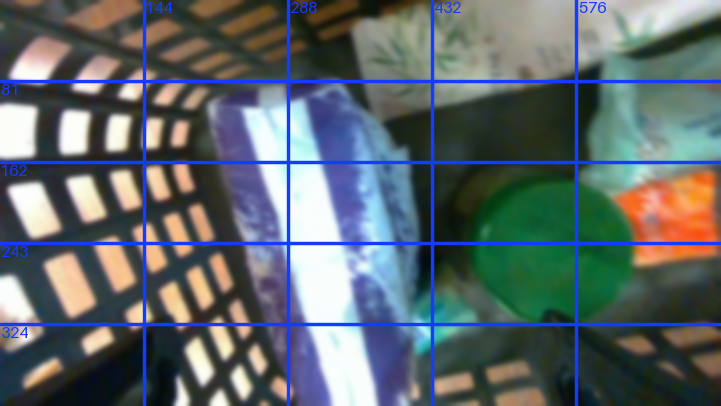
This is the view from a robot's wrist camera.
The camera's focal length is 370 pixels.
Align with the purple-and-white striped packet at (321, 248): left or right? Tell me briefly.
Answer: Going by the photo, left.
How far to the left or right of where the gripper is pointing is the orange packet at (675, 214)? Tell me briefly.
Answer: 178 mm to the right, roughly.
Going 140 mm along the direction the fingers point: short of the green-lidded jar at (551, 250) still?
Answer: No.
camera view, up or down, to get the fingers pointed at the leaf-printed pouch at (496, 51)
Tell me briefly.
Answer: Up, in the camera frame.
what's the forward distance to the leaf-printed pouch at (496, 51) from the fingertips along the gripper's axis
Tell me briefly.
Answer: 126 mm more.
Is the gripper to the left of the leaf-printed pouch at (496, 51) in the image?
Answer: Yes.
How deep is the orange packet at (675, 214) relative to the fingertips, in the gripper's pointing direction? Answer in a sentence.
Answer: The orange packet at (675, 214) is 110 mm ahead.
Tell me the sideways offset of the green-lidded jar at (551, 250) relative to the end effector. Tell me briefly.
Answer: Should be 84 mm to the right.
